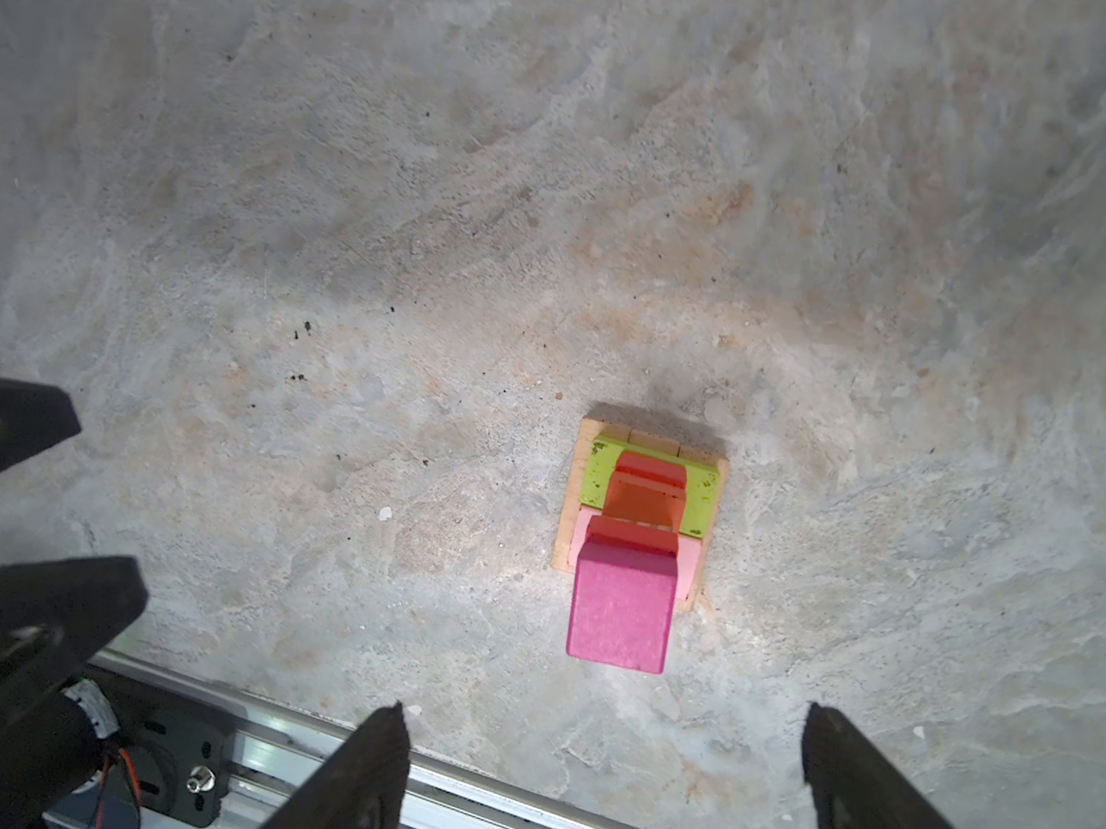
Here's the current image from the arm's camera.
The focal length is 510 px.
For the magenta cube at <625, 579>, the width is 1.2 in.
The distance from the camera to the magenta cube at <625, 579> comes out to 5.9 in.
